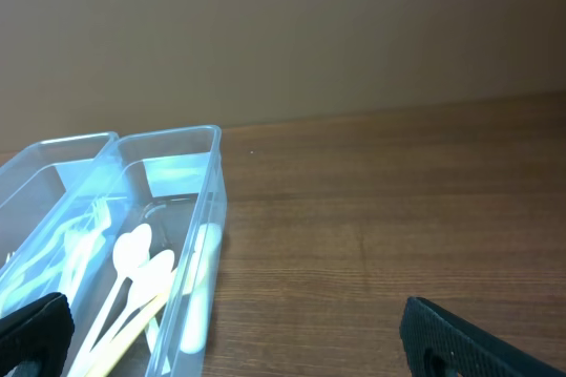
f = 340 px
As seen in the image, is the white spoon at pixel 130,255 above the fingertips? yes
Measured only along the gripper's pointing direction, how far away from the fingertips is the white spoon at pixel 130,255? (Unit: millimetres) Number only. 215
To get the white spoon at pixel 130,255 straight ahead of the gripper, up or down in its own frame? down
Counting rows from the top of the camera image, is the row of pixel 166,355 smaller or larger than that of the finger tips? larger
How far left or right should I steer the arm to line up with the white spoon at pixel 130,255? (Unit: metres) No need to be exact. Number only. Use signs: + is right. -0.11
